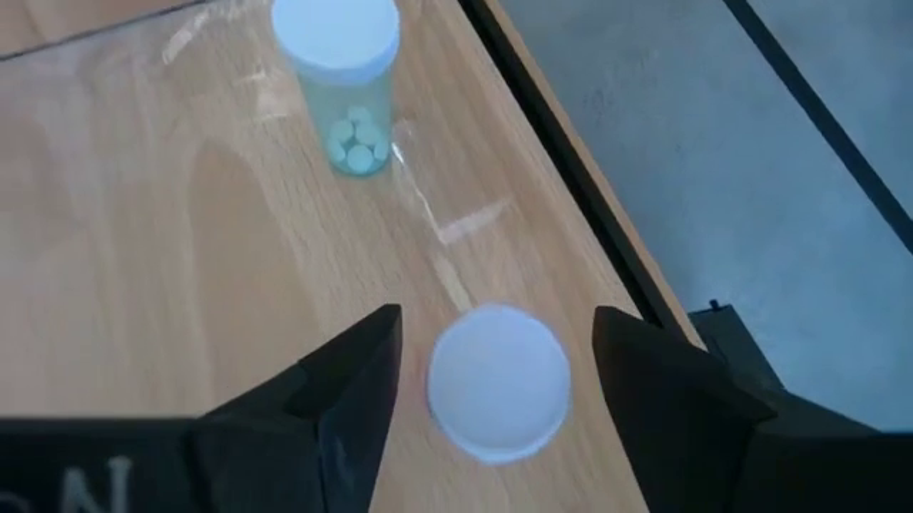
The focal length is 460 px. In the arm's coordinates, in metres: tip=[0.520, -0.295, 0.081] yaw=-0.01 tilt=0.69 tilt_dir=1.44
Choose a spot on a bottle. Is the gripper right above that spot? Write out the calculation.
Bottle: pixel (337, 34)
Going straight down, the gripper lands at: (477, 347)
Offset right in the picture: about -0.039 m
Offset up in the picture: about 0.056 m
Picture right, in the arm's axes = (cos(yaw), sin(yaw)) = (cos(-0.01), sin(-0.01)) = (1.000, -0.010)
Picture up, in the arm's axes = (-sin(yaw), cos(yaw)) = (0.010, 1.000)
Move = offset right * picture right + offset up * picture up = -0.039 * (1.000, -0.010) + 0.056 * (0.010, 1.000) = (-0.038, 0.056) m
Goal = tip + move = (0.520, -0.295) + (-0.038, 0.056) = (0.482, -0.239) m
Length of the move = sqrt((-0.038)^2 + 0.056^2) = 0.068 m
Lined up (within 0.02 m)? 0.068 >= 0.02, so no
